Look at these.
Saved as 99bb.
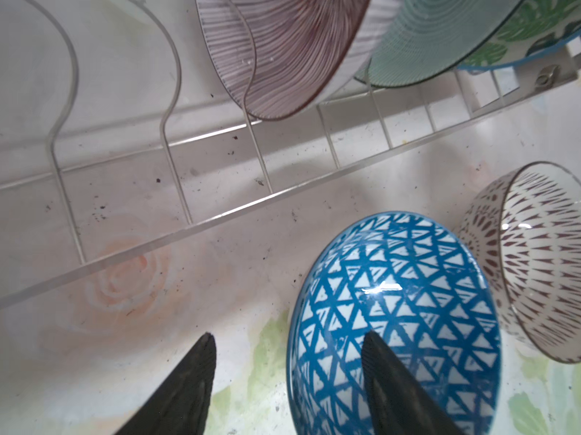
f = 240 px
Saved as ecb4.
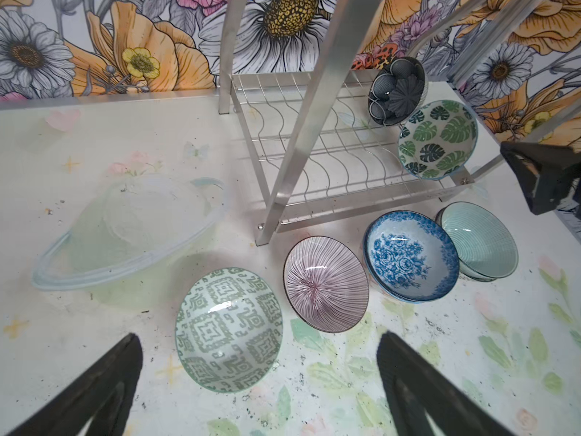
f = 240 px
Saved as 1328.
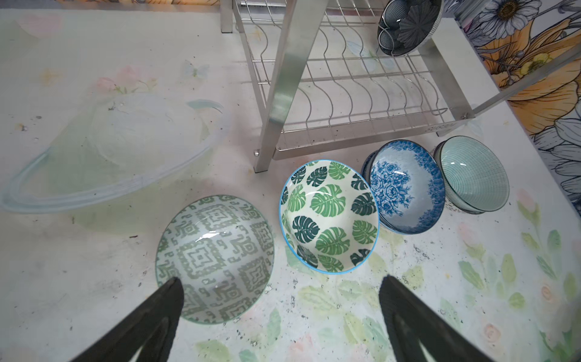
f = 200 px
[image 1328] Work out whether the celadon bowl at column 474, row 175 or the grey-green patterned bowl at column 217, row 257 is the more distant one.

the celadon bowl

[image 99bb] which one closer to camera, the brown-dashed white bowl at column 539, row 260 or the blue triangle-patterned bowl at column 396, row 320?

the blue triangle-patterned bowl

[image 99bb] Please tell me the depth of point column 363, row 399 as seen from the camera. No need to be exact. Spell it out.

one hundred forty-two millimetres

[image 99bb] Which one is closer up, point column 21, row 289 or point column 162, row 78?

point column 21, row 289

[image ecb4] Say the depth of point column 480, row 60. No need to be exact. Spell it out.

seven hundred twenty-four millimetres

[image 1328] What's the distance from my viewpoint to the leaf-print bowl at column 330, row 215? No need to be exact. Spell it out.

two hundred eighty-two millimetres

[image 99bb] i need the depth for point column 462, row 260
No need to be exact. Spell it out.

one hundred thirty-one millimetres

